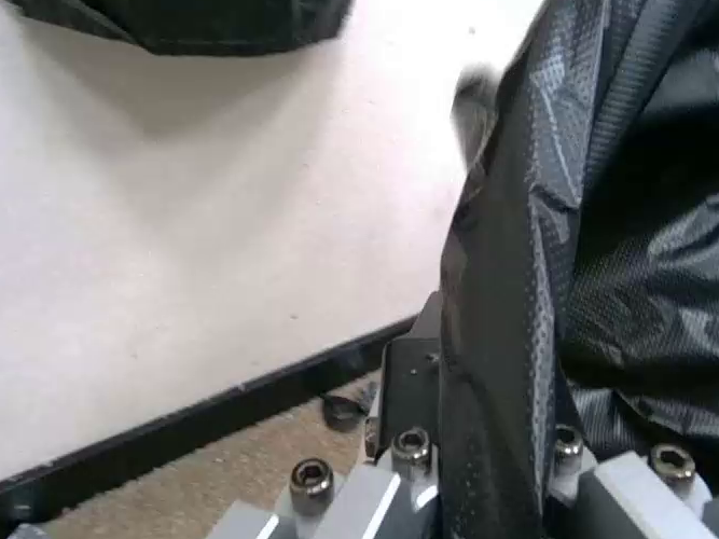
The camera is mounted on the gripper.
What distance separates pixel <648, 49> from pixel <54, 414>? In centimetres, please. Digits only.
57.4
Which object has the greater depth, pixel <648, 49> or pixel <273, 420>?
pixel <273, 420>
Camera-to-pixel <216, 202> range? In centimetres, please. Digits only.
53.1
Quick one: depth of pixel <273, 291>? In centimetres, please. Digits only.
61.6
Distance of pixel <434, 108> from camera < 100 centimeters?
Yes.
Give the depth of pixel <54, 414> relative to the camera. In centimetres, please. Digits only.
54.0
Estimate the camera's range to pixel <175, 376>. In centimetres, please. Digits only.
59.5
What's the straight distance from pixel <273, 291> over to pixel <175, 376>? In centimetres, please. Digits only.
12.5
